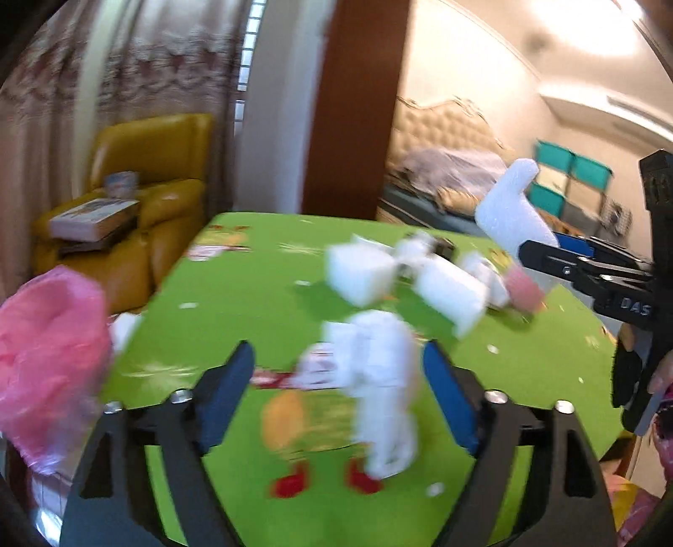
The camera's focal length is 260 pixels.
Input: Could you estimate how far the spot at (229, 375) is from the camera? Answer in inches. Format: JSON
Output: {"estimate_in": 3.3}
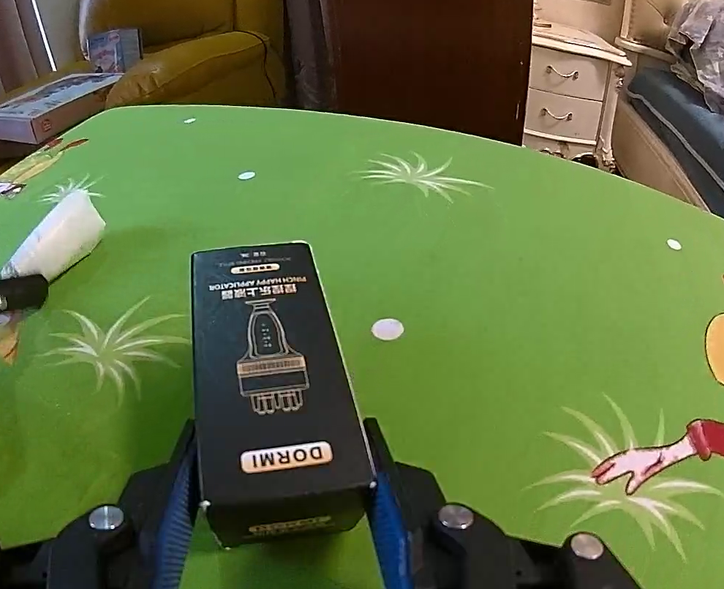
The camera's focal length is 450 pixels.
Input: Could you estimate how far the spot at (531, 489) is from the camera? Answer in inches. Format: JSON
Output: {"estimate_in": 5.1}
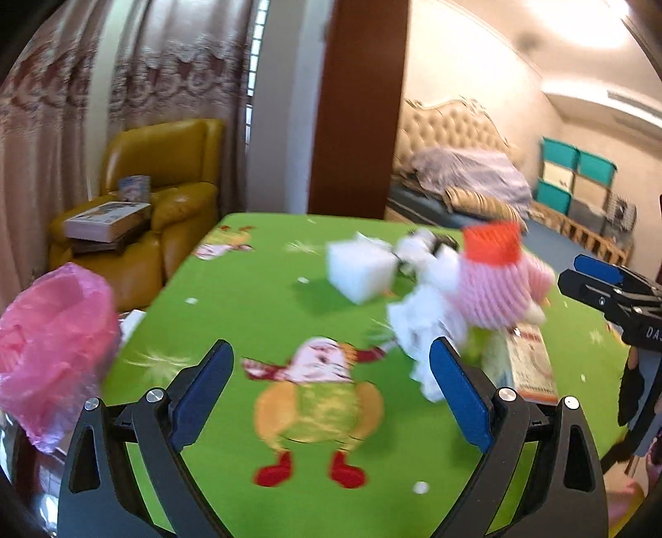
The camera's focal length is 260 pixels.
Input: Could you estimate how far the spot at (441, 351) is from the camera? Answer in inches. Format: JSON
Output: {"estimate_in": 3.9}
